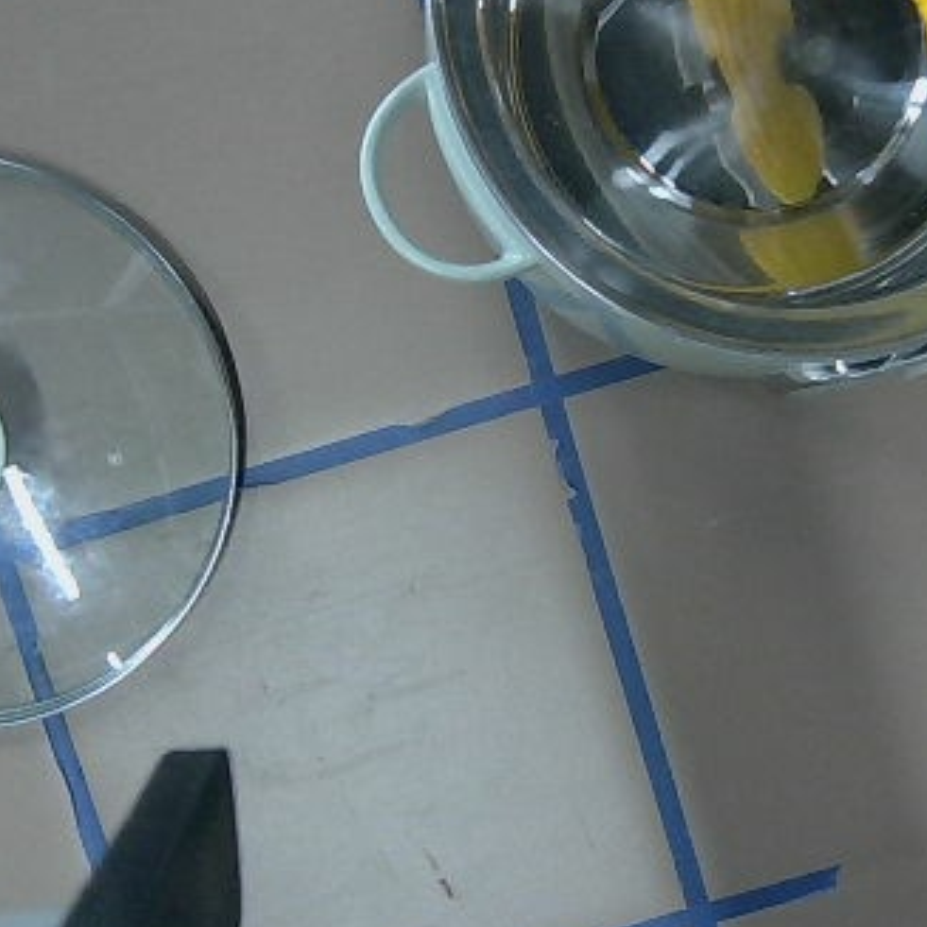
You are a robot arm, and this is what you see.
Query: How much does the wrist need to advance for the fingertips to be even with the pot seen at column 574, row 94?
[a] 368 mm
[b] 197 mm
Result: a
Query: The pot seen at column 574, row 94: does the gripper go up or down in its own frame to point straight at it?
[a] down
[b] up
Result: b
